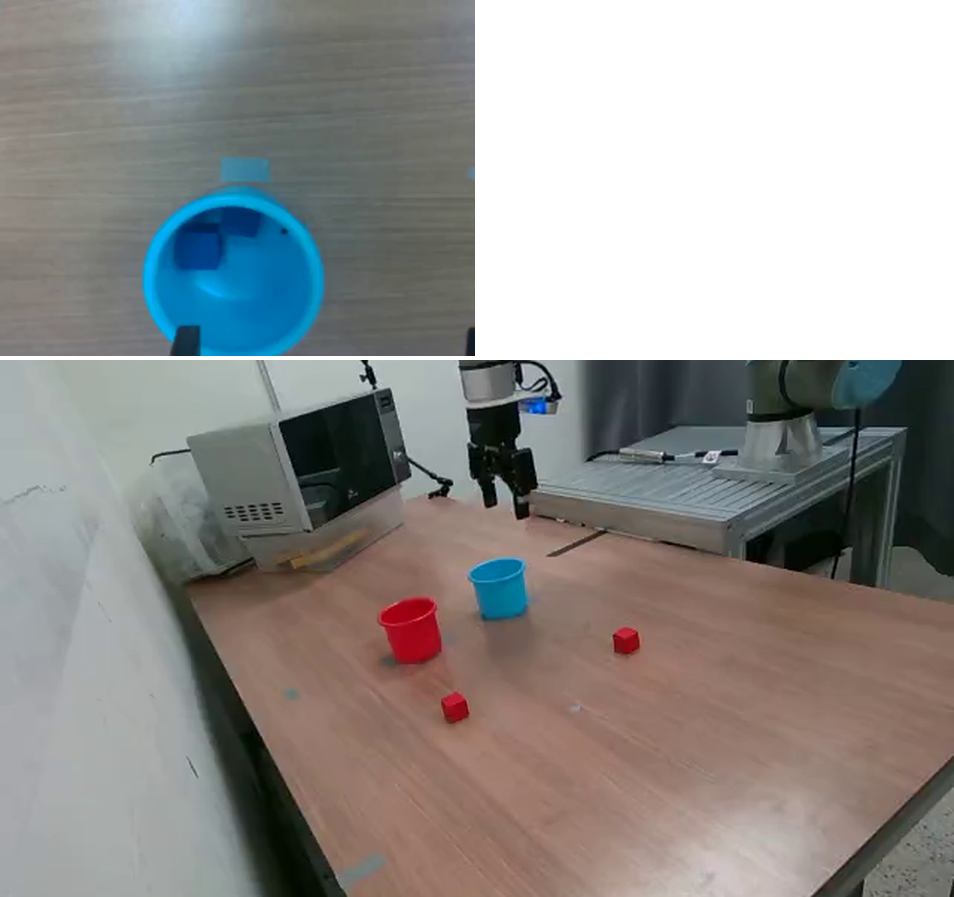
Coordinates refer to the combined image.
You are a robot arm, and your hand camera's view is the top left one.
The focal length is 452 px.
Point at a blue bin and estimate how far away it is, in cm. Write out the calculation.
Position in the image: (304, 297)
Edge pixels: (143, 271), (322, 271)
Size in pixels = 322 - 143 = 179 px
True size ≈ 10.0 cm
Distance from the camera = focal length × true size / size in pixels = 452 × 10.0 / 179 = 25.3 cm
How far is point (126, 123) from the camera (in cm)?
31.0
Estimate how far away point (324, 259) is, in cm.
32.2
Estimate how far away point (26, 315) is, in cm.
34.1
